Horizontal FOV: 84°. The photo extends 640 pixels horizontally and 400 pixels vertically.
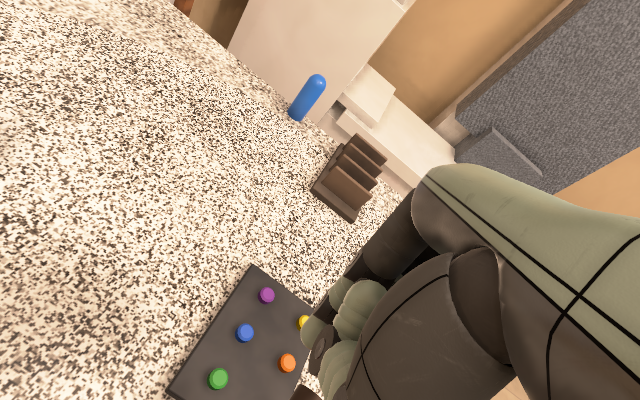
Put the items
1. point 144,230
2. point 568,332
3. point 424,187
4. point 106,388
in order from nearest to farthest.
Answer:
point 568,332 → point 424,187 → point 106,388 → point 144,230

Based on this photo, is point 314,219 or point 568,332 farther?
point 314,219

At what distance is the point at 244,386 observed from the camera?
30.9cm

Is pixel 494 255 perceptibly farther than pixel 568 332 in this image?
Yes

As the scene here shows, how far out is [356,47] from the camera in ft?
3.777

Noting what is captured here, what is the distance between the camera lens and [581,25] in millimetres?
1199

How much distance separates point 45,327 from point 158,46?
39.3 centimetres

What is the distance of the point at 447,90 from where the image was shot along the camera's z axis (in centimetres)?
170.8

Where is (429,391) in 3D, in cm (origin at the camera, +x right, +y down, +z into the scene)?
(2.7, 4.7, 8.7)

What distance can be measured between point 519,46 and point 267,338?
1.593m

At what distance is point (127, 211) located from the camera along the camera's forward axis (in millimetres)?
350

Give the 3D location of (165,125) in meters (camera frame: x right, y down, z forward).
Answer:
(-0.189, -0.091, 0.434)

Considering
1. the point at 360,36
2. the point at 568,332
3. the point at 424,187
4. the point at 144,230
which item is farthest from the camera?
the point at 360,36

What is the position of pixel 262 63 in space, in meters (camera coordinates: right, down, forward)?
(-0.210, -0.499, 1.298)

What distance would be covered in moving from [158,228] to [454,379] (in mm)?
337

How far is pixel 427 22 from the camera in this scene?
1.570 m

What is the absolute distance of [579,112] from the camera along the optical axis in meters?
1.350

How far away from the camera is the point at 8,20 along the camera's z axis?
0.394 metres

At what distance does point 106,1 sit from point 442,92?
1.534 metres

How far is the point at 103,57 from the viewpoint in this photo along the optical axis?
43.9cm

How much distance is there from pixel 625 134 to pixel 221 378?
1.665 m

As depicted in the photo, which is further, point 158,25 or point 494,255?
point 158,25

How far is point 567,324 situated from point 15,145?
0.424m
